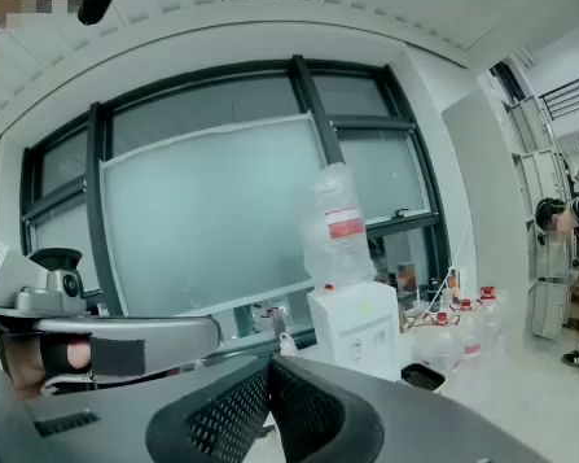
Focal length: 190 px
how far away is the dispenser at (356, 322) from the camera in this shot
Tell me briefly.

It's roughly 25 inches from the lens.

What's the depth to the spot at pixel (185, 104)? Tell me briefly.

I'd say 52 inches.

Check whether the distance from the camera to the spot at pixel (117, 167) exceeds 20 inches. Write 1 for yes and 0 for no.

1

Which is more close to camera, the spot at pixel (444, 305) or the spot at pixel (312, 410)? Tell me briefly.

That would be the spot at pixel (312, 410).

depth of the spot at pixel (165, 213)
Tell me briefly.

It's roughly 46 inches from the lens.

